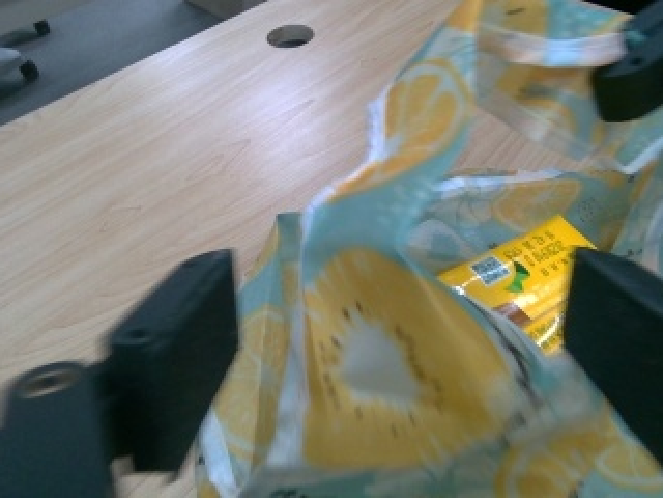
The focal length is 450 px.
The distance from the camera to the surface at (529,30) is 130 millimeters.
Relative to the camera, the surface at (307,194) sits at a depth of 325 millimeters.
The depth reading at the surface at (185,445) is 74 millimeters.
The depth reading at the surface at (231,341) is 92 millimeters.
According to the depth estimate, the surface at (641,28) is 127 millimeters from the camera.
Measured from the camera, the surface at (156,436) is 68 millimeters away.
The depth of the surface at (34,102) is 1484 millimeters.
